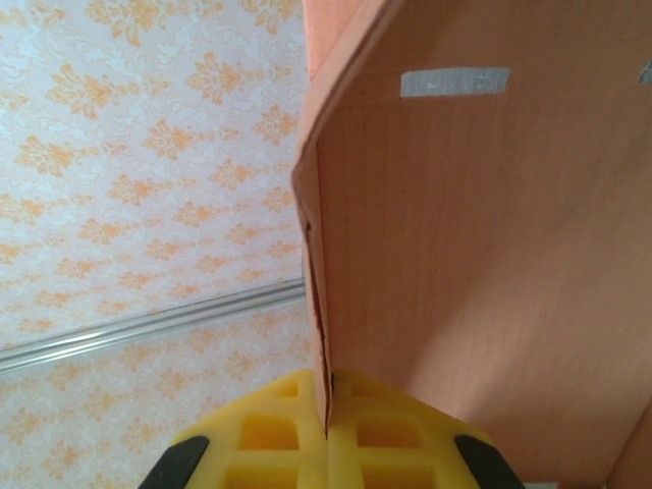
What is the true 3D distance from pixel (290, 136) to pixel (620, 246), in cm?
~41.8 cm
From the viewpoint of this shot, is pixel (406, 290) under 20 cm away?
Yes.
Checking: how far is pixel (620, 246) from my camera right now, in cm?
Depth: 12.1 cm.
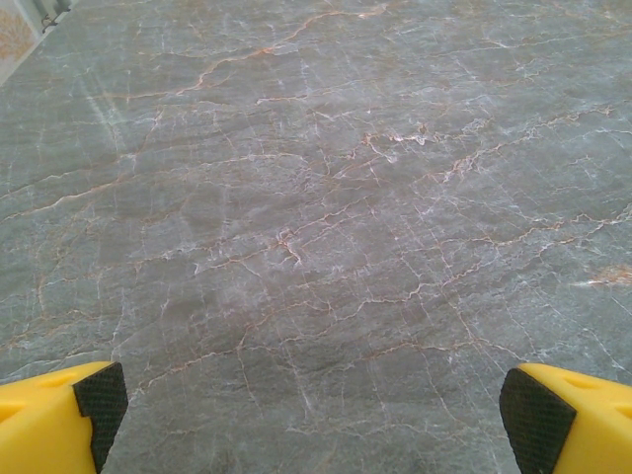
What is the true 3D distance from pixel (500, 390) to pixel (90, 118), in cm?
~28.2 cm
From the viewpoint of this shot, is pixel (183, 141) under 20 cm away?
No.
Checking: how far is pixel (373, 81) from my camera right now, in cm?
Depth: 27.4 cm.
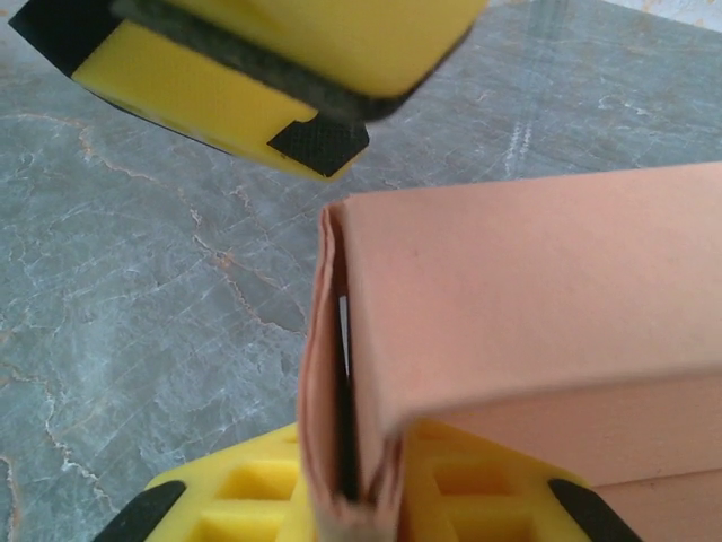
What is the true 3D distance from pixel (546, 482) to pixel (273, 392), in cm?
~10.8 cm
From the viewpoint of this shot, is pixel (273, 392) under 20 cm away?
Yes.
Checking: how far is pixel (11, 297) from my camera right now, in cm?
Depth: 19.0 cm.
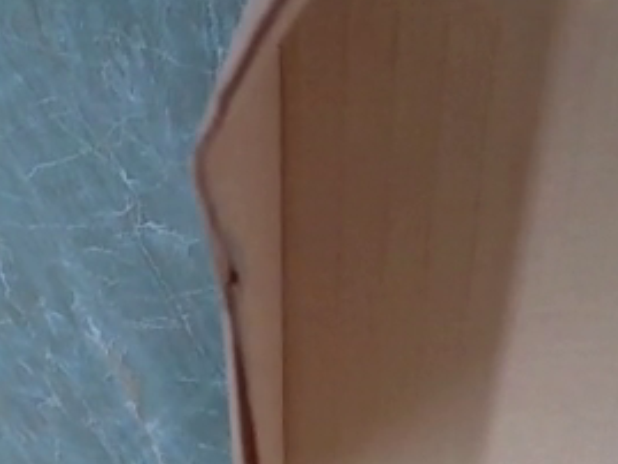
What is the true 3D distance from pixel (575, 76) to pixel (407, 65), in cm?
~1.8 cm
From the viewpoint of this shot, is pixel (198, 419) under 18 cm away?
No.
Checking: how far is pixel (605, 398) from my camera right now, in cm?
Depth: 11.7 cm.
